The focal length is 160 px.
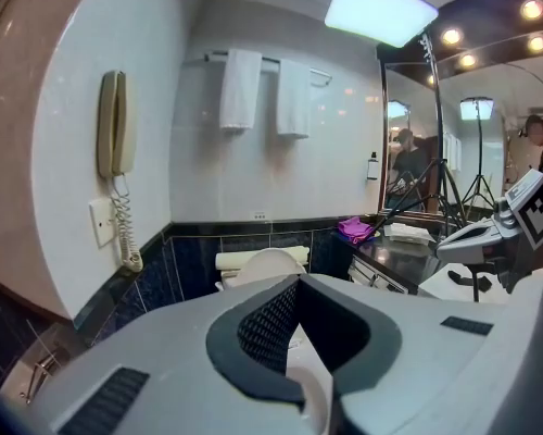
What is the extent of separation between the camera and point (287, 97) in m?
0.575

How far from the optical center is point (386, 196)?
0.901 meters

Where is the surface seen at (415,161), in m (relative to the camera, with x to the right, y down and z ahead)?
(0.922, -0.336, 0.777)

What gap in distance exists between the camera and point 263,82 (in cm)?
60.5

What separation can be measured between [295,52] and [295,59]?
0.043 meters

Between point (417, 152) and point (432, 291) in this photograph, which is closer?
point (432, 291)

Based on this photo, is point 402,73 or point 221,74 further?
point 402,73

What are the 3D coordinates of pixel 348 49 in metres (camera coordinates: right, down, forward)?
(0.431, -1.000, 0.609)

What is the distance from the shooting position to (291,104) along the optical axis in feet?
1.908

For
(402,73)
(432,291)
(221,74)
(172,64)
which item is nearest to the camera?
(432,291)

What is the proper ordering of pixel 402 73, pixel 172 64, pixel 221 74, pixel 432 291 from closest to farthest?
pixel 432 291 → pixel 172 64 → pixel 221 74 → pixel 402 73

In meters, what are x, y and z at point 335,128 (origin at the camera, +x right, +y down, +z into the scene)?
(0.327, -0.462, 0.737)

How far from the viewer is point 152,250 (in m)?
0.519

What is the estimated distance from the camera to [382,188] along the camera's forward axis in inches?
34.95

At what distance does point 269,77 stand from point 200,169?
1.734ft

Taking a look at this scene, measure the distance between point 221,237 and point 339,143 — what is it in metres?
0.765

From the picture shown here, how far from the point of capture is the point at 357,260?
0.699 m

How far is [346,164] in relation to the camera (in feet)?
2.639

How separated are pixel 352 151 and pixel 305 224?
0.484 m

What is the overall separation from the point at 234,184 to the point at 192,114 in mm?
353

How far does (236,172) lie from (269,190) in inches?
6.83

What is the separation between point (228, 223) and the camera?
0.757 metres

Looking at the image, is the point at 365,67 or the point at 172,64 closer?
the point at 172,64
